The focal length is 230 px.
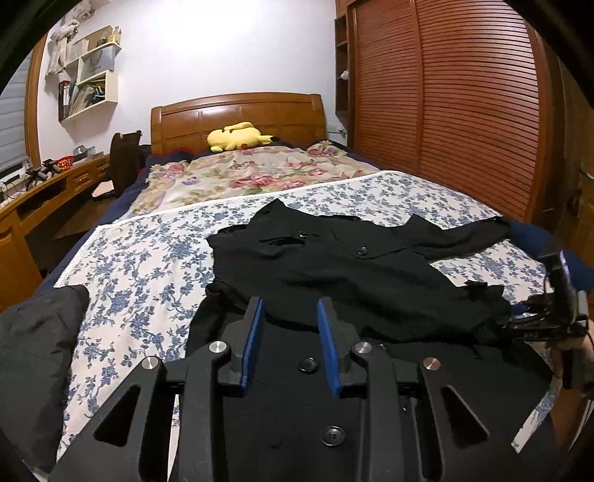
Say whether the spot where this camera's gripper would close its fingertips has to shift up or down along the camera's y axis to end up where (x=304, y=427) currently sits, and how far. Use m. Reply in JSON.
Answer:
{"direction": "down", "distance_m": 0.136}

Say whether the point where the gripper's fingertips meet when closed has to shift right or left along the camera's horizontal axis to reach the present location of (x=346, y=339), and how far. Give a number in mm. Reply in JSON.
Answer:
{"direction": "right", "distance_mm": 23}

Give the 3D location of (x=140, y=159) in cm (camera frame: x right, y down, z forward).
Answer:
(-101.8, -61.2, 122.5)

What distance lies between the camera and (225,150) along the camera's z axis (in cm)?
145.8

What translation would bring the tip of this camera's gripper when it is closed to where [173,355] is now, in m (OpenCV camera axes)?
(-0.152, 0.104, 0.118)

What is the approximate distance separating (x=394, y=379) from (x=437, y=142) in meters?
1.169

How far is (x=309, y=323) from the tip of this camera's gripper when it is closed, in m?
0.159

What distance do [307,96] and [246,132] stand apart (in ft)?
2.249

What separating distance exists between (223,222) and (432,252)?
0.523 meters

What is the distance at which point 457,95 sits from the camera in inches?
24.52

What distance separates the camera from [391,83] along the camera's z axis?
99.9 cm

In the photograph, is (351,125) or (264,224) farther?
(351,125)

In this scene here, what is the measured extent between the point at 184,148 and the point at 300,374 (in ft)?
5.788

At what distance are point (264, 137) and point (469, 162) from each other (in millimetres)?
1304

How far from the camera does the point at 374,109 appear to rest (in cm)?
123.3

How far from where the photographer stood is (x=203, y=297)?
350 millimetres

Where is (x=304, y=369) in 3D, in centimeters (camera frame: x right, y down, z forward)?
(1.5, 13.0, 22.5)

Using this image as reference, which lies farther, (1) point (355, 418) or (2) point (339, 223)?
(2) point (339, 223)

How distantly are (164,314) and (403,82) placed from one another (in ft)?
4.737

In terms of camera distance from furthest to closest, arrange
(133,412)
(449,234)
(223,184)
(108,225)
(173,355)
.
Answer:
(223,184)
(108,225)
(449,234)
(173,355)
(133,412)

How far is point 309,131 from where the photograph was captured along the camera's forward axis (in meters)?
1.753

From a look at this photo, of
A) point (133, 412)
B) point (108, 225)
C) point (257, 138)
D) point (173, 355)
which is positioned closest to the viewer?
point (133, 412)

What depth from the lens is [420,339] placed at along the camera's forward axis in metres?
0.222

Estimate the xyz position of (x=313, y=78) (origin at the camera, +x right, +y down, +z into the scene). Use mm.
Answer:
(199, -1507, 1596)

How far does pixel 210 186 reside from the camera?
92.5 cm

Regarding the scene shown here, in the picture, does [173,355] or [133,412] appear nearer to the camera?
[133,412]

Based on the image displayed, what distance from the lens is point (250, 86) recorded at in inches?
59.45
